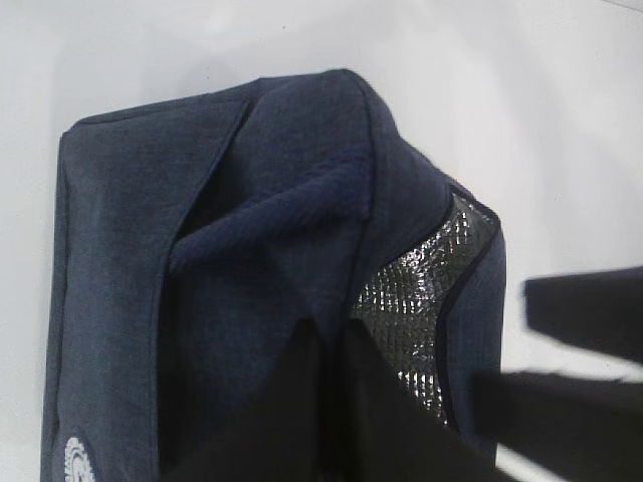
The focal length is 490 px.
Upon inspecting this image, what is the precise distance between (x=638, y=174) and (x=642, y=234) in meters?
0.06

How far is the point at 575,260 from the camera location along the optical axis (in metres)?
0.44

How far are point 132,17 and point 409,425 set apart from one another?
0.33 m

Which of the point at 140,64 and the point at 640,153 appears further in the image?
the point at 640,153

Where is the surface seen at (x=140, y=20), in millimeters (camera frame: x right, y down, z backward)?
(-118, -133, -324)

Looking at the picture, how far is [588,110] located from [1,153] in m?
0.48

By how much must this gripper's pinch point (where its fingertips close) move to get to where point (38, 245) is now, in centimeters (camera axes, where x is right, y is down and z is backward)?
(-16.5, -2.0, -16.6)

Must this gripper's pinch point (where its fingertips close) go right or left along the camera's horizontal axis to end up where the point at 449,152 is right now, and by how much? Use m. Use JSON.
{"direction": "right", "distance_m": 0.102}

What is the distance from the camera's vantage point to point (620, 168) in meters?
0.48

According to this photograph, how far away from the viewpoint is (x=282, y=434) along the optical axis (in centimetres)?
7.2

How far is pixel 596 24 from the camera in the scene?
48.9 cm

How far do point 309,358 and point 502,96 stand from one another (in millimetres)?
396

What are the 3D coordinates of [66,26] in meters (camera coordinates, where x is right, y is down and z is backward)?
(-0.157, -0.122, -0.307)

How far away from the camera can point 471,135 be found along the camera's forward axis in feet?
1.36

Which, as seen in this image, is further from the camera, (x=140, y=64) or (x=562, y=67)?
(x=562, y=67)

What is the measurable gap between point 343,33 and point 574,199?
0.25 metres

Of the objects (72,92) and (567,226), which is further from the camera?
(567,226)

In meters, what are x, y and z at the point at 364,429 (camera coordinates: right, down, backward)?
(0.006, 0.030, -0.074)

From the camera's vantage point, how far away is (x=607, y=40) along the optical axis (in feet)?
1.62

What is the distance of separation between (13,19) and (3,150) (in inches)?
3.17

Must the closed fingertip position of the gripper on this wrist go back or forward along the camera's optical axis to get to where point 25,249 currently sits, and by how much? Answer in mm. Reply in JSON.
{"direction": "forward", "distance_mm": 163}

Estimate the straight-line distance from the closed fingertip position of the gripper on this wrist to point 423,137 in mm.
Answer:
303

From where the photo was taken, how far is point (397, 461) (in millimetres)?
65

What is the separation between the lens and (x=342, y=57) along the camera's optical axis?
37.6 centimetres

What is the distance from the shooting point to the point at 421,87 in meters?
0.40
